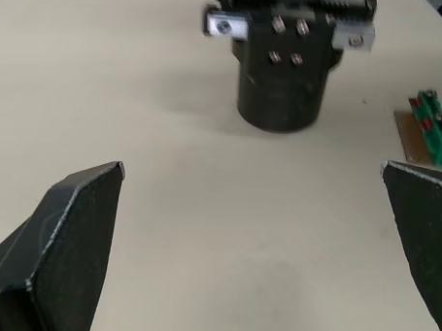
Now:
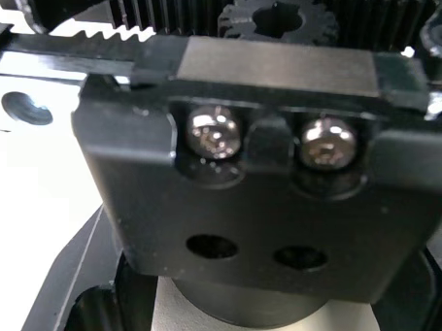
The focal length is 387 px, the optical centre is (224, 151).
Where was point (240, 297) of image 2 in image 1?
[276, 104]
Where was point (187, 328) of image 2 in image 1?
[251, 132]
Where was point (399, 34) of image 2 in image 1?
[333, 10]
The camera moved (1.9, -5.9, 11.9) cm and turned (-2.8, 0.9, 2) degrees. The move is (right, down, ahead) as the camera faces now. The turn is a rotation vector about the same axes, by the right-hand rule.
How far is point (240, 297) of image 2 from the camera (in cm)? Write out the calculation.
Match in image 1: (276, 104)
Lens distortion: small
With the camera's turn undone = (276, 104) rotated by (2.8, -0.9, -2) degrees = (268, 83)
Disparity in y = 83 - 297 = -214 px
Pixels from centre = 83 - 151 = -68 px
Depth = (focal length * move down - pixels from centre * move ahead) / disparity = (387 * (-5.9) - (-68) * 11.9) / (-214) = (-2283.3 - (-809.2)) / (-214) = -1474.1 / (-214) = 6.9 cm
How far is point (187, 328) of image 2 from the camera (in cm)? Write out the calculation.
Match in image 1: (251, 132)
Lens distortion: small
With the camera's turn undone = (251, 132) rotated by (2.8, -0.9, -2) degrees = (244, 112)
Disparity in y = 112 - 328 = -216 px
Pixels from centre = 112 - 151 = -39 px
Depth = (focal length * move down - pixels from centre * move ahead) / disparity = (387 * (-5.9) - (-39) * 11.9) / (-216) = (-2283.3 - (-464.1)) / (-216) = -1819.2 / (-216) = 8.4 cm
